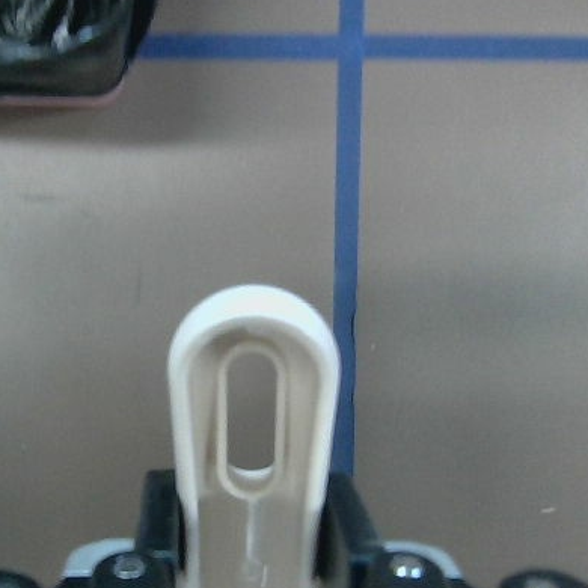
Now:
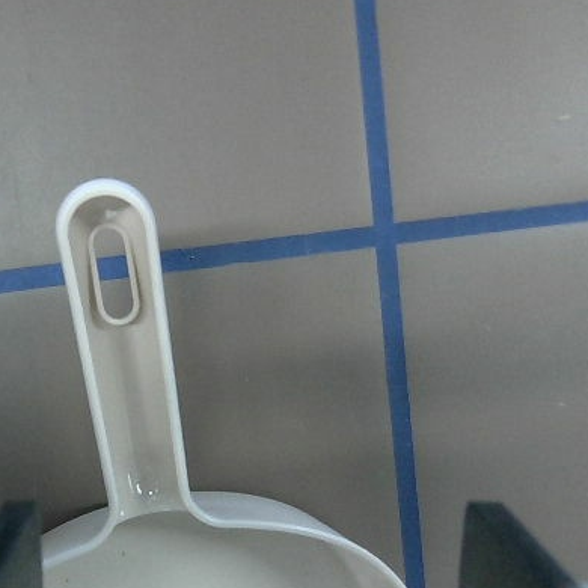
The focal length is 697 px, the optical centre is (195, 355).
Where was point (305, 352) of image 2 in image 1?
out of view
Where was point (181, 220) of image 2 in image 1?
hidden
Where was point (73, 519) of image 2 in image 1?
out of view
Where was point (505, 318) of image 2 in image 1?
out of view
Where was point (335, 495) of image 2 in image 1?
out of view
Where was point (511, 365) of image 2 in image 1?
out of view
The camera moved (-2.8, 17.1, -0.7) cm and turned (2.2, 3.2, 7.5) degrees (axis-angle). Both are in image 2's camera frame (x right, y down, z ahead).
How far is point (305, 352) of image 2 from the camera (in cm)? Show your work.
Match in image 1: out of view, so can't triangulate
Estimated depth ≈ 31.6 cm
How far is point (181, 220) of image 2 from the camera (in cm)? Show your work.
Match in image 1: hidden, so can't triangulate
Estimated depth ≈ 30.6 cm
